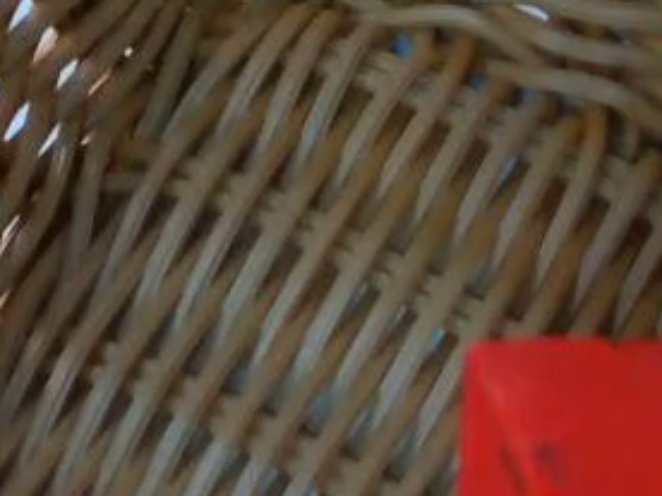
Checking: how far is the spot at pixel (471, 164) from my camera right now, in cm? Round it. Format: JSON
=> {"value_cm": 18}
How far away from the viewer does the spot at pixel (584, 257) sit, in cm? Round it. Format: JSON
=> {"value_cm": 17}
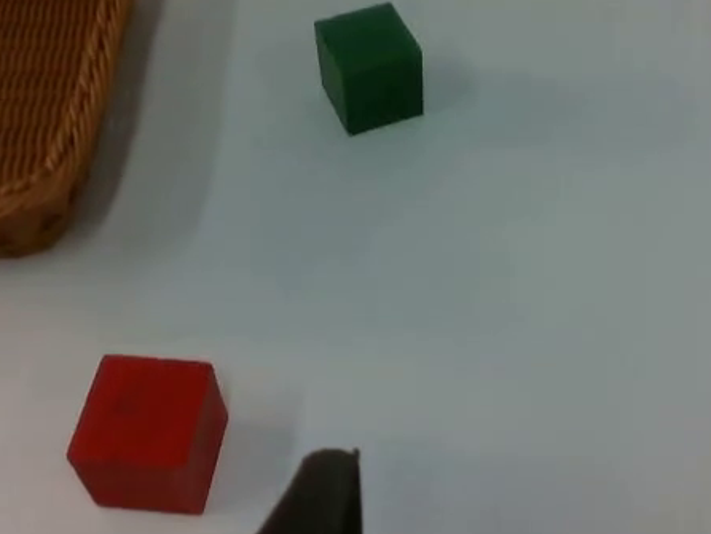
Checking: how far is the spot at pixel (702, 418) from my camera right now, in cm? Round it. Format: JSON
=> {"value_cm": 44}
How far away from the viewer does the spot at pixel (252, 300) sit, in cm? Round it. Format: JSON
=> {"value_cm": 50}
